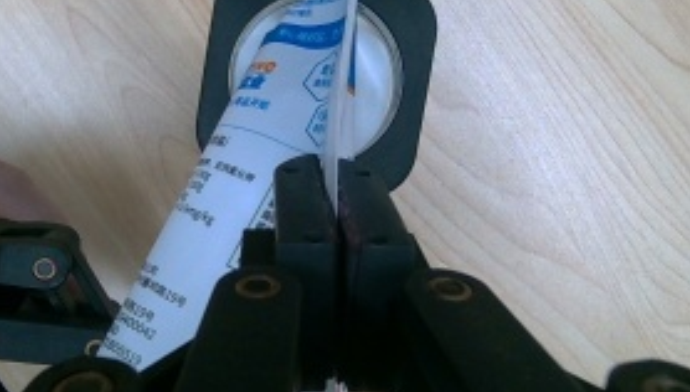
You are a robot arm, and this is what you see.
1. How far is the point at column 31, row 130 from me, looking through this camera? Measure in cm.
24cm
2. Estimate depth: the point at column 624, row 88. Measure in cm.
27cm
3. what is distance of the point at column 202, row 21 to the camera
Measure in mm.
246mm
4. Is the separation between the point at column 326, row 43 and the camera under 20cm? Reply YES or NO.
YES
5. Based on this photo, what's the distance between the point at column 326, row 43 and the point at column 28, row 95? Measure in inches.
7in
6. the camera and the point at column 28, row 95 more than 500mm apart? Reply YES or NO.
NO
